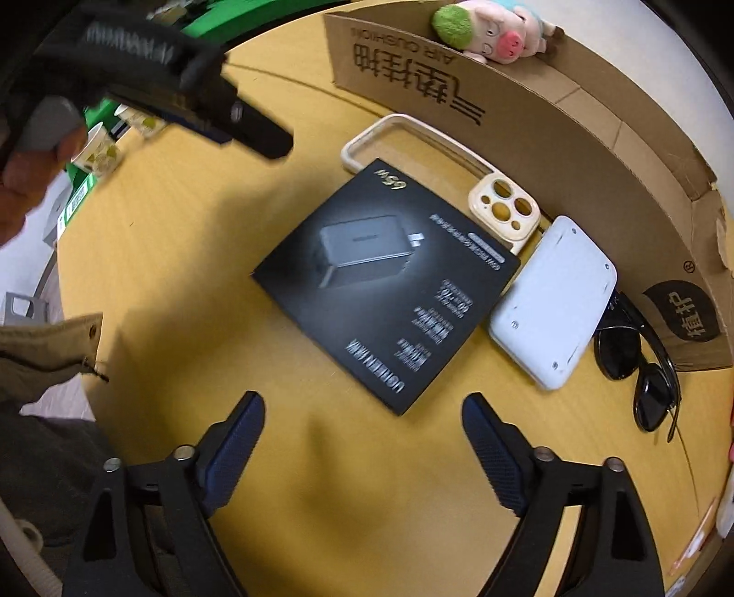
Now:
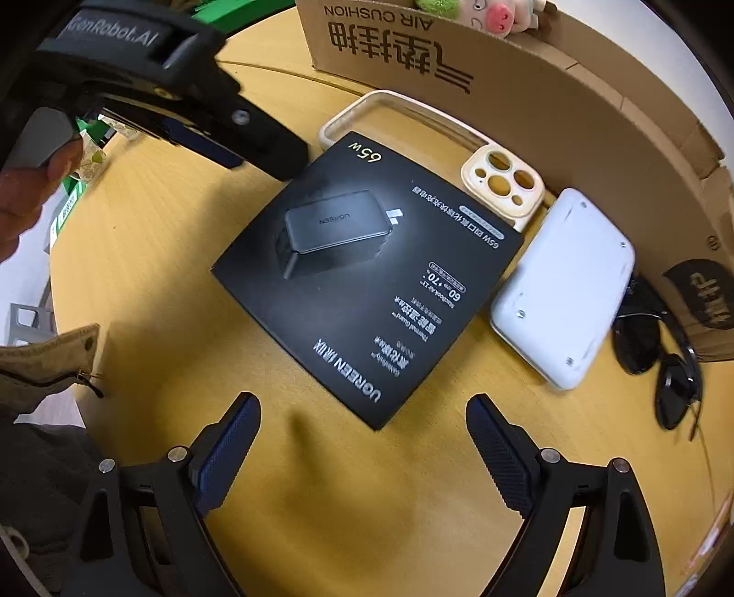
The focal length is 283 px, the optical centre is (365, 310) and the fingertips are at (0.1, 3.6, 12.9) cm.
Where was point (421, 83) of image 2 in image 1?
[437, 112]
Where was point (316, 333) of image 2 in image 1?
[347, 333]
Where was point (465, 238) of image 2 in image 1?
[472, 260]
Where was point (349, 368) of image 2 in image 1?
[377, 365]
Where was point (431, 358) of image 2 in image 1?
[442, 359]
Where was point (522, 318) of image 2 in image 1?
[516, 327]
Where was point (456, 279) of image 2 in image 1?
[465, 294]
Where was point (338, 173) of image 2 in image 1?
[367, 197]
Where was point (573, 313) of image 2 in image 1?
[560, 325]
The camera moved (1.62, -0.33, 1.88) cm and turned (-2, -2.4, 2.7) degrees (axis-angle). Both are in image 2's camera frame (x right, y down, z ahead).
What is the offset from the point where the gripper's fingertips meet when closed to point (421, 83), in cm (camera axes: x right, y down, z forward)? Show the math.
Same point in image 1: (437, 112)
Lens distortion: noticeable, but triangulation still works here
Without the rotation = (437, 112) rotated by (2, 2.4, -2.7) degrees = (442, 91)
Shift in x = 442 - 421 = 21 px
Pixels from centre = 442 - 365 = 77 px
Depth = (focal length · move right - pixels from centre · move ahead) / shift = (283 · 1.62 - 77 · 1.88) / 21 = (458.46 - 144.76) / 21 = 313.7 / 21 = 14.9 cm
Right of the camera ≈ 4.0 cm
Down from the camera ≈ -16.0 cm
Offset = (right, down, depth) - fingertips = (4.0, -16.0, 14.9) - (0.1, 3.6, 12.9) = (3.9, -19.6, 2.0) cm
Would the fingertips close on that exact spot? no
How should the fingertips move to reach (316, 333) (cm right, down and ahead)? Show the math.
Same point in image 1: (347, 333)
Lens distortion: small
Without the rotation = (347, 333) rotated by (2, 2.4, -2.7) degrees = (360, 324)
Shift in x = 360 - 316 = 44 px
Pixels from centre = 360 - 365 = -5 px
Depth = (focal length · move right - pixels from centre · move ahead) / shift = (283 · 1.62 - (-5) · 1.88) / 44 = (458.46 - (-9.4)) / 44 = 467.86 / 44 = 10.6 cm
Right of the camera = (x - centre x) · depth / focal length = (316 - 365) · 10.6 / 283 = -1.8 cm
Down from the camera = (y - centre y) · depth / focal length = (333 - 310) · 10.6 / 283 = 0.9 cm
Offset = (right, down, depth) - fingertips = (-1.8, 0.9, 10.6) - (0.1, 3.6, 12.9) = (-1.9, -2.7, -2.3) cm
Would the fingertips close on that exact spot? no
